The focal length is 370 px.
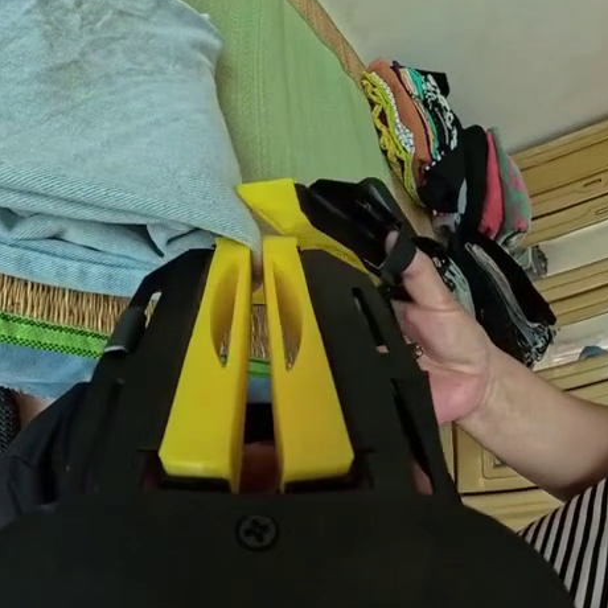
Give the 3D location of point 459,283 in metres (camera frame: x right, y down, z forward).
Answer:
(0.551, -0.061, 1.265)

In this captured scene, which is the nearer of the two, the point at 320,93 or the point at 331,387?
the point at 331,387

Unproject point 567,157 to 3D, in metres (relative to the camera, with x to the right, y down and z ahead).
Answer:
(1.321, -0.654, 1.491)

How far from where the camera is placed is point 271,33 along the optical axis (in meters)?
0.615

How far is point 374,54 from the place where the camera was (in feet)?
3.823

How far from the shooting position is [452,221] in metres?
1.362

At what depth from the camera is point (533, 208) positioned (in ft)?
5.224

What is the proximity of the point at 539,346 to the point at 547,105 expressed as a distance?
109.1 cm

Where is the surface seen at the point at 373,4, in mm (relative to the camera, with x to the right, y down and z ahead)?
(265, -972, 969)

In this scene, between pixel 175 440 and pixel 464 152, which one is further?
pixel 464 152

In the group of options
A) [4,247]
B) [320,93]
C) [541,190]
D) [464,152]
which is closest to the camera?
[4,247]

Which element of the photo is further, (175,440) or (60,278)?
(60,278)

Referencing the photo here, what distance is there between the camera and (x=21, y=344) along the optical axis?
0.611 ft

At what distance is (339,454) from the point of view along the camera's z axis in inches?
2.73

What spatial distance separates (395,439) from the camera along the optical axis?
0.072 meters

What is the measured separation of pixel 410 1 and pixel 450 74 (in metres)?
0.375

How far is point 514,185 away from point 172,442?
5.345 ft

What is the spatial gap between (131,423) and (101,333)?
0.642 ft

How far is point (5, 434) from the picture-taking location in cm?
53.3

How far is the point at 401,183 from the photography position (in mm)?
1173

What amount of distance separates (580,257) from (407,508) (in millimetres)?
1954

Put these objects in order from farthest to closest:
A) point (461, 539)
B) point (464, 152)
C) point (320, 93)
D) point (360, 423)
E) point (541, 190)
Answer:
1. point (541, 190)
2. point (464, 152)
3. point (320, 93)
4. point (360, 423)
5. point (461, 539)
